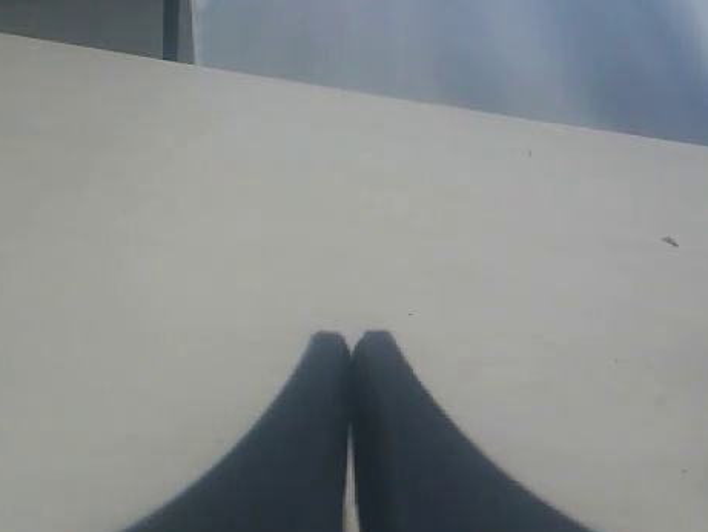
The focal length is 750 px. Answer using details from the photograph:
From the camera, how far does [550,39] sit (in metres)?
1.01

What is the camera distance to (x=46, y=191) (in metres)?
0.47

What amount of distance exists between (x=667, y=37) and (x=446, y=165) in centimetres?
59.4

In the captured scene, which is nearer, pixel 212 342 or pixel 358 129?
pixel 212 342

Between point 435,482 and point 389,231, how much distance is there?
430 millimetres

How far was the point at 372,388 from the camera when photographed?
3.78 inches

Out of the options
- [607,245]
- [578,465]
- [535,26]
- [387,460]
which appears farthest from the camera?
[535,26]

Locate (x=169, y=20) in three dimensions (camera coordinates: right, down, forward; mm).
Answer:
(-251, -334, 1011)

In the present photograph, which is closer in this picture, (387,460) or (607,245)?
(387,460)

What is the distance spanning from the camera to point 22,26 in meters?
2.15

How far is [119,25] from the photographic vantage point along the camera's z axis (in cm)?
228.9

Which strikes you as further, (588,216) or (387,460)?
(588,216)

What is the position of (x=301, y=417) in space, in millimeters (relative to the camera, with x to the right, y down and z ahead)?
(-6, 17, 88)

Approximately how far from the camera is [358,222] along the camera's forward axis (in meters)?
0.51

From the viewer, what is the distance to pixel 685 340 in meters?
0.46

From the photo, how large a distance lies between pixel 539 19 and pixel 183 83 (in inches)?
22.07

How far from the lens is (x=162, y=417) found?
1.132 ft

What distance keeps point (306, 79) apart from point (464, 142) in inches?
17.68

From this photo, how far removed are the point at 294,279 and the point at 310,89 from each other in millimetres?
287

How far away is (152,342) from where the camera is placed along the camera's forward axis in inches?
15.03

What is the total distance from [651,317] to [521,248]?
92 millimetres

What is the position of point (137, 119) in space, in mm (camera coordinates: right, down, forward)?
(-166, -112, 573)

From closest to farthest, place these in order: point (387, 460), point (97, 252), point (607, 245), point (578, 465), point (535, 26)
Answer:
point (387, 460)
point (578, 465)
point (97, 252)
point (607, 245)
point (535, 26)
